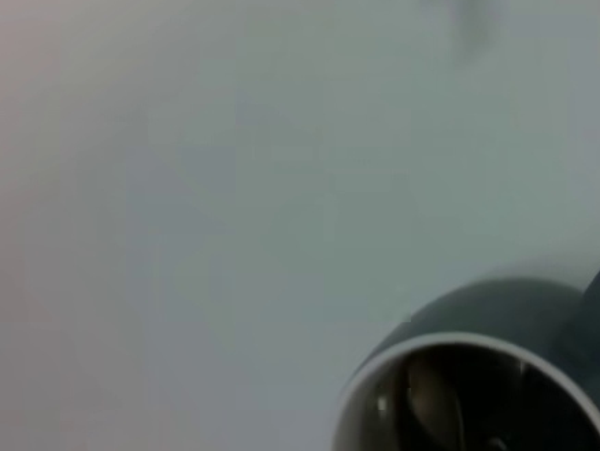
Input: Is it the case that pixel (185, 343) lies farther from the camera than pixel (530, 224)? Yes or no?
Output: yes
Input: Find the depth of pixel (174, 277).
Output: 29.1 cm
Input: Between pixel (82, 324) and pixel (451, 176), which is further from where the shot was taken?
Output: pixel (82, 324)
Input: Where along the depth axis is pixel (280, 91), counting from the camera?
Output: 26.7 cm
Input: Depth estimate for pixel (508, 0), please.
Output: 23.2 cm
